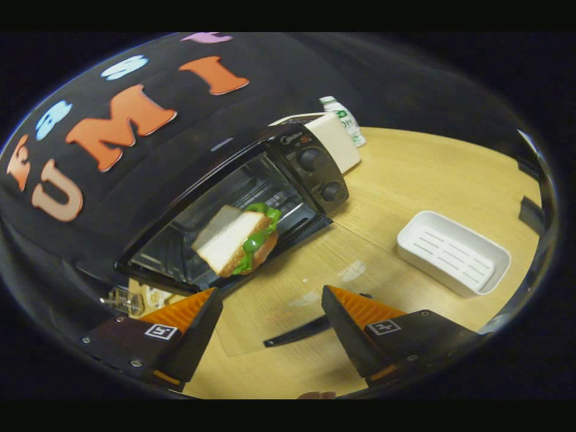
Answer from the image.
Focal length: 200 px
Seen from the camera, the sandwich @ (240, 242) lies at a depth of 24.2 centimetres.
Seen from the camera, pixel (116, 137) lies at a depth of 44.8 centimetres.
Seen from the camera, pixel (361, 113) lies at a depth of 67.6 centimetres.
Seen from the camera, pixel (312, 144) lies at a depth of 23.1 centimetres.
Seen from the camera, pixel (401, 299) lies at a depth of 17.9 centimetres.
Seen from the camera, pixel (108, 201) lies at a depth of 54.0 centimetres.
